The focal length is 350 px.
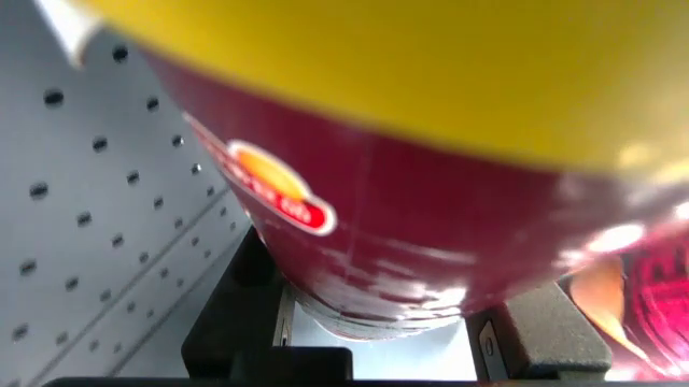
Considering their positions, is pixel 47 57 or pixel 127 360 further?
pixel 127 360

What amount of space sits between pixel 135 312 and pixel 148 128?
4.72 inches

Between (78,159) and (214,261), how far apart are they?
13.6 cm

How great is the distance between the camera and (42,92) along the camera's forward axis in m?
0.110

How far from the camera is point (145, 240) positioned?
18.7 centimetres

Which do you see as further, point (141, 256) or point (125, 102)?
point (141, 256)

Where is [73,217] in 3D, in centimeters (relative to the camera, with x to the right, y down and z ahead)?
(-10.9, 0.7, 14.4)

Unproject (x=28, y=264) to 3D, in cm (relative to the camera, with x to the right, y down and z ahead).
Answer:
(-12.2, 2.5, 13.8)

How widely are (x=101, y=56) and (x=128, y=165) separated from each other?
0.159ft

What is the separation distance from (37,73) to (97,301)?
120mm

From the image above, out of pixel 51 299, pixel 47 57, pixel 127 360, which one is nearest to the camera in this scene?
pixel 47 57

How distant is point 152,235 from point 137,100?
0.261ft

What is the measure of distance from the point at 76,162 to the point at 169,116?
4.0cm

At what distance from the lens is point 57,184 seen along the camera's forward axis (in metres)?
0.130

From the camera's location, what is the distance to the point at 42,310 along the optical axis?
0.509ft

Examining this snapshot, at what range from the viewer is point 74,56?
11.2 centimetres

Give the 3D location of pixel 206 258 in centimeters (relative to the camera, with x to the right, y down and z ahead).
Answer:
(-9.4, 4.0, 24.3)

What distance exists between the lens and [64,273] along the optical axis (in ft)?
0.505

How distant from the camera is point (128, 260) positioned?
184mm

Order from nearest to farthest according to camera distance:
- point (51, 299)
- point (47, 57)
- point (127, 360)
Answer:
1. point (47, 57)
2. point (51, 299)
3. point (127, 360)

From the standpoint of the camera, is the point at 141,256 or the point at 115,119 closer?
the point at 115,119

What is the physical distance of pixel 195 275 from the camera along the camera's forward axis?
24.2cm

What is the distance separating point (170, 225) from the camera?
0.197m
